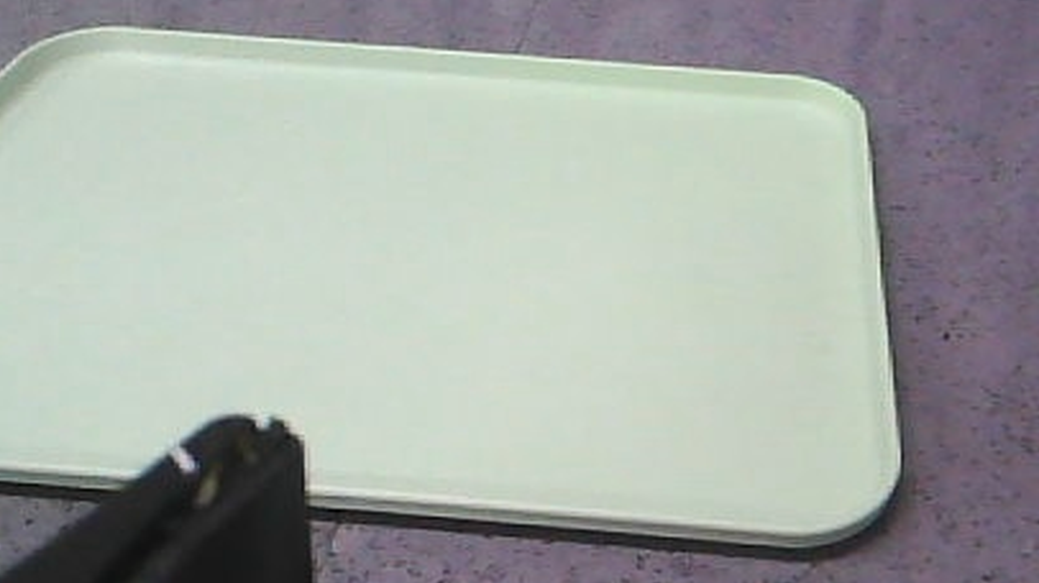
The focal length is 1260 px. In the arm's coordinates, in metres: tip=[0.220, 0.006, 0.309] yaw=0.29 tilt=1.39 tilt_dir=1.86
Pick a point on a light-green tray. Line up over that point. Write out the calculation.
Light-green tray: pixel (533, 290)
Going straight down, the gripper lands: below the picture
Error right in the picture ≈ -0.053 m
Error up in the picture ≈ 0.279 m
Picture right, in the arm's axes = (cos(yaw), sin(yaw)) = (cos(0.29), sin(0.29)) = (0.958, 0.286)
Picture up, in the arm's axes = (-sin(yaw), cos(yaw)) = (-0.286, 0.958)
Move = error right × picture right + error up × picture up = -0.053 × (0.958, 0.286) + 0.279 × (-0.286, 0.958) = (-0.131, 0.252) m
New position = tip + move = (0.220, 0.006) + (-0.131, 0.252) = (0.089, 0.258) m
Distance to move = √((-0.131)² + 0.252²) = 0.284 m
Lined up to begin with (within 0.02 m)? 0.284 ≥ 0.02, so no
